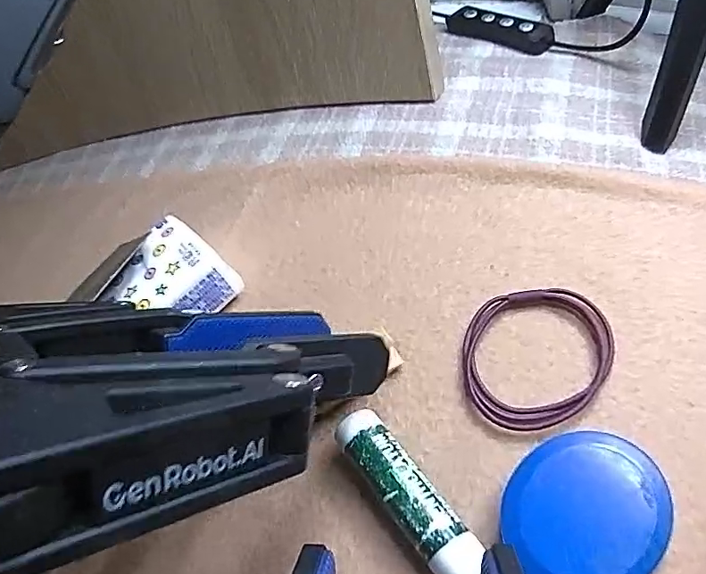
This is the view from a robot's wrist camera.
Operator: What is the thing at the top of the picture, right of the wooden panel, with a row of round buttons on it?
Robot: A black inline cable controller
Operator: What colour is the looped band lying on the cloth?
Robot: The looped band is dark purple.
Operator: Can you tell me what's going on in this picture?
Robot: A black robotic gripper reaches over a tan fuzzy cloth scattered with a few small items, including a hair tie, a glue-stick-like tube, a round disc and a patterned paper cup or carton, with a wooden panel and a cable behind.
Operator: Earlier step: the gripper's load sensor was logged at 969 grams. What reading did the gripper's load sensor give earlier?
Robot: The load sensor read 969 grams.
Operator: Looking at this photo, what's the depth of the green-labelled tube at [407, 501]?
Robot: I'd estimate 14.6 centimetres.
